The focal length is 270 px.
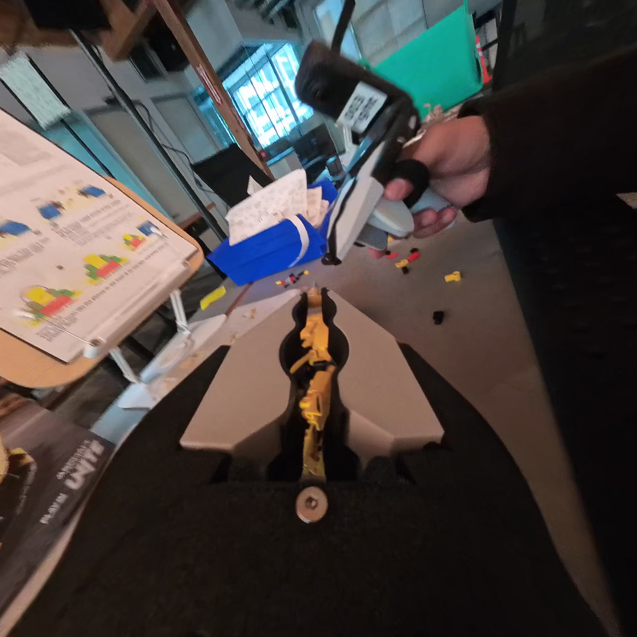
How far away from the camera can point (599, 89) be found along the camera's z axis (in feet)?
0.650

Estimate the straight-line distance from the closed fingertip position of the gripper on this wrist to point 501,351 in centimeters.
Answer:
16.9

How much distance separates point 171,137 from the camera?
4453 mm

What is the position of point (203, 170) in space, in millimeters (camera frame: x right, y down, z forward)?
(-553, -711, 1285)

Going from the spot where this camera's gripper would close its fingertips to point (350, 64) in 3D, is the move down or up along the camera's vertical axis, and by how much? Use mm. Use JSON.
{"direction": "up", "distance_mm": 198}

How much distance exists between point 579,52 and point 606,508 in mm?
1242

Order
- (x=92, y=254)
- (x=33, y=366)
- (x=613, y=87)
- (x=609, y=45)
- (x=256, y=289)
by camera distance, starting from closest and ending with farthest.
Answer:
(x=613, y=87) → (x=33, y=366) → (x=92, y=254) → (x=256, y=289) → (x=609, y=45)

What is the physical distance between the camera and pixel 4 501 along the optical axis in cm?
29.5

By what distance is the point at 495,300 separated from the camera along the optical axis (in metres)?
0.260

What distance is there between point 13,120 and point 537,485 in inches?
32.01

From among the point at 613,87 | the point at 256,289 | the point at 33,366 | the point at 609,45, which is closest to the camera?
the point at 613,87

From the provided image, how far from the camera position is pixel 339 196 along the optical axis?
10.44 inches

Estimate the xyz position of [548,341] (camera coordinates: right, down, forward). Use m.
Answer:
(0.166, 0.017, 0.193)

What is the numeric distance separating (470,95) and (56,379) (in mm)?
1485

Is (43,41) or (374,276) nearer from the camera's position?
(374,276)

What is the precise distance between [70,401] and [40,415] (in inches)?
137.56

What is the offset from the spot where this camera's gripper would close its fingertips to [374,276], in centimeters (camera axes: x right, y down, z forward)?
(8.4, -4.8, 25.0)

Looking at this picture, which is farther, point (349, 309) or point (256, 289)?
point (256, 289)

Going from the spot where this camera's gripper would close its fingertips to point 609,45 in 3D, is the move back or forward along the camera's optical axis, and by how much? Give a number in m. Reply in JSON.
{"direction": "forward", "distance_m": 0.565}

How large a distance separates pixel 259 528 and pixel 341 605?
0.054 ft

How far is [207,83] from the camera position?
364.1cm

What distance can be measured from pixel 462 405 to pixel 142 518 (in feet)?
0.255

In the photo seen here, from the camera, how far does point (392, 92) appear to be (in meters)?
0.240

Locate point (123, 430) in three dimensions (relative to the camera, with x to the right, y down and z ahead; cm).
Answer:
(-31.7, 18.2, 43.4)

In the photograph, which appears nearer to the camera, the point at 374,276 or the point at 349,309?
the point at 349,309

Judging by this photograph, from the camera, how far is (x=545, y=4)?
31.98 inches

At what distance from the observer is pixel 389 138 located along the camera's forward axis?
0.200 meters
